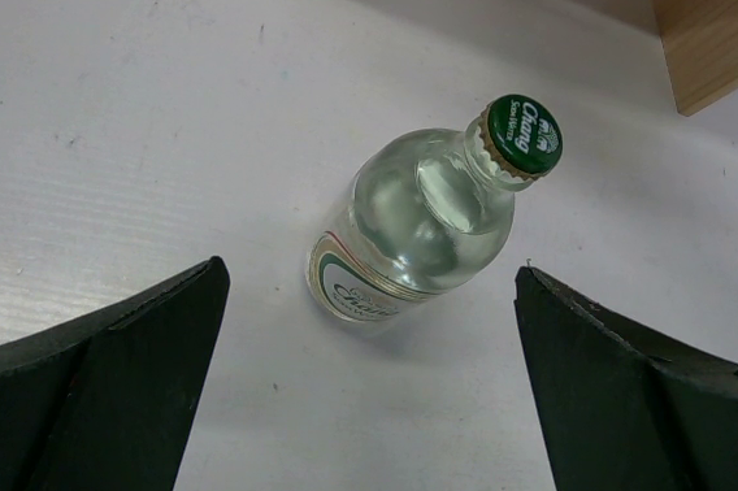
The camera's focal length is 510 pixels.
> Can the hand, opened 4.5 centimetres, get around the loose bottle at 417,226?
no
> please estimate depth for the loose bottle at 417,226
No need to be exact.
The loose bottle at 417,226 sits about 18 centimetres away.
